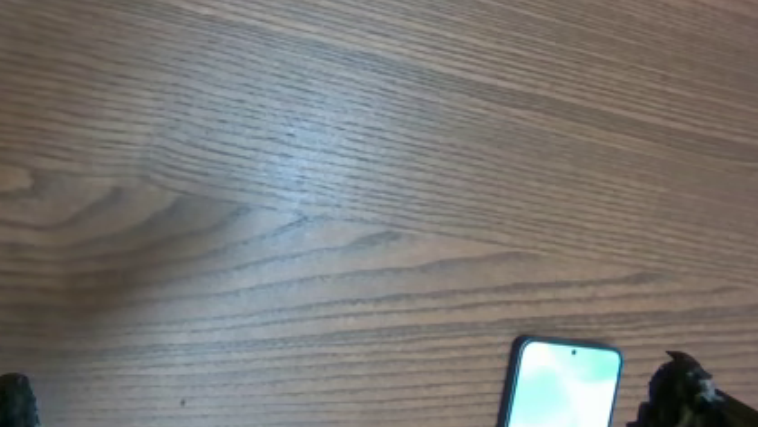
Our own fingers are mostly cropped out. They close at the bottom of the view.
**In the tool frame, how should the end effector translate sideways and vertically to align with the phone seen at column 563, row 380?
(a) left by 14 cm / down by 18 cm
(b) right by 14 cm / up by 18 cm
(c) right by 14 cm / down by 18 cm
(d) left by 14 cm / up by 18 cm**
(c) right by 14 cm / down by 18 cm

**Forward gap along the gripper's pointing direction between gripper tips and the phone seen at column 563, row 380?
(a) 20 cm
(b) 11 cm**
(a) 20 cm

